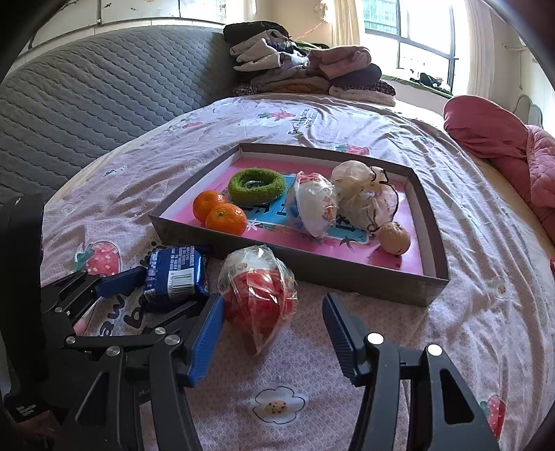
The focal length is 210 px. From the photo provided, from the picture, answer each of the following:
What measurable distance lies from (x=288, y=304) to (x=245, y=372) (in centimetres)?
6.0

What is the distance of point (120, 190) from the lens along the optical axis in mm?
317

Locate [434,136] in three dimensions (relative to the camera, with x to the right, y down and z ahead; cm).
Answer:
(49.8, -33.4, 46.6)

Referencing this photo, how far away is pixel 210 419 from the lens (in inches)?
3.98

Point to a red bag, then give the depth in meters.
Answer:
[258, 295], 0.113 meters

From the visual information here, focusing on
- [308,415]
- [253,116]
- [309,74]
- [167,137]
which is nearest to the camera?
[308,415]

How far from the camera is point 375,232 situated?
8.29 inches

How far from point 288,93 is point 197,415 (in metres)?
1.342

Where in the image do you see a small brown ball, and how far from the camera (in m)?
[394,238], 0.170 m

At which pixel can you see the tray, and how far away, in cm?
(330, 274), 16.1 cm

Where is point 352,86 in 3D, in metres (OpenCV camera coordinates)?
(0.415, -0.844, 0.867)

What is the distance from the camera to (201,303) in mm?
153

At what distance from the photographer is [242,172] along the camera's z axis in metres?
0.280

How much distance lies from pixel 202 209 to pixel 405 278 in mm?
202

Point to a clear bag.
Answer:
(364, 201)

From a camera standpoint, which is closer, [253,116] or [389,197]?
[389,197]

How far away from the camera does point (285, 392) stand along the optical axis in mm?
114

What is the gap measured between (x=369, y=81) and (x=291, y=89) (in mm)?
459

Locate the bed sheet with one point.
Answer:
(468, 330)

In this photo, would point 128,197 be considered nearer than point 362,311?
No

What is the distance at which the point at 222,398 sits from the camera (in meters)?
0.112

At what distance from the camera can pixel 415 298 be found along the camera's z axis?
0.476 ft

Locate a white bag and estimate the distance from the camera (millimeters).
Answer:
(314, 205), 181 millimeters
